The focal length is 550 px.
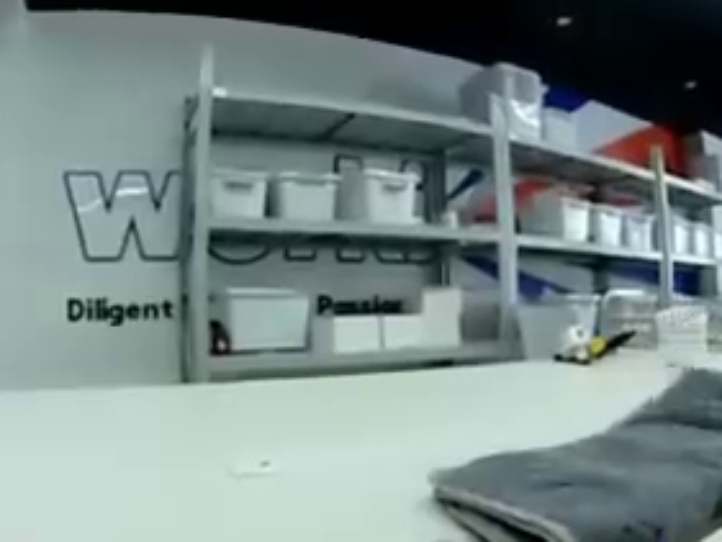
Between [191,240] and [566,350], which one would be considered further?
[191,240]

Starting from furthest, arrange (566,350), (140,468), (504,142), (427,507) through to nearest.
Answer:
(504,142)
(566,350)
(140,468)
(427,507)

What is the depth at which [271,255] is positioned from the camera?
2.820 meters

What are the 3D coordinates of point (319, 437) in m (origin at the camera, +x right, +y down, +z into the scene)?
(-0.043, 0.174, 0.551)

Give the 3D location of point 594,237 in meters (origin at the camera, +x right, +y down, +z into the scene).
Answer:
(1.431, -0.226, 3.122)

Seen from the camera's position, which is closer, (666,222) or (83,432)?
(83,432)

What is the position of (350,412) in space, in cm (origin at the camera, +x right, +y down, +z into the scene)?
(-1.3, 18.7, 70.7)

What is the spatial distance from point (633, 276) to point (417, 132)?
7.674 feet

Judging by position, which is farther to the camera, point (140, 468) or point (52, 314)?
point (52, 314)

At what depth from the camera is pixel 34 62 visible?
91.02 inches

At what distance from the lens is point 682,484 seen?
26.4 cm

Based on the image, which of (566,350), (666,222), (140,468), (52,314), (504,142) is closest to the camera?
(140,468)

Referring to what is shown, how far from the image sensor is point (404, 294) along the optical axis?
123.90 inches

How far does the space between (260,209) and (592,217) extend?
2.004 meters

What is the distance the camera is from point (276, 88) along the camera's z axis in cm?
292.9

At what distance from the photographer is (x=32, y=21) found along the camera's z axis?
231.4cm

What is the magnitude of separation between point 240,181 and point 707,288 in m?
4.125

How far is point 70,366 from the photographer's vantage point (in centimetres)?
233.1

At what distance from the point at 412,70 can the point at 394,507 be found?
11.040ft

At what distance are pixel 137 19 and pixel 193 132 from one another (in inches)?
31.71

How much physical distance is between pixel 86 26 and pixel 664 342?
294.8cm

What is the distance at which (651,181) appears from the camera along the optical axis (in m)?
3.446

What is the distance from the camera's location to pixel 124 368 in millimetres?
2450
